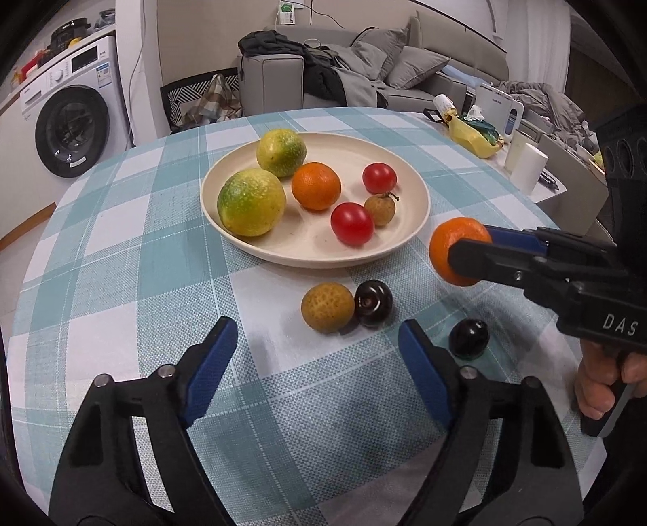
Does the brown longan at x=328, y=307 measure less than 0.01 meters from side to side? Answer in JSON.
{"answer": false}
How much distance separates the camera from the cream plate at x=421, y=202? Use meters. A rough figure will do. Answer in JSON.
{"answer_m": 0.20}
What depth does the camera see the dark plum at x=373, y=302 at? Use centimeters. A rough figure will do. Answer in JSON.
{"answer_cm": 13}
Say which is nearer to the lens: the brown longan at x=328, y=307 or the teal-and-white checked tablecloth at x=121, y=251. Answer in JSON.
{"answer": "brown longan"}
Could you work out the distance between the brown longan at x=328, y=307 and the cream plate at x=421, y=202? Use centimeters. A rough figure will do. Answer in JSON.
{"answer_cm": 13}
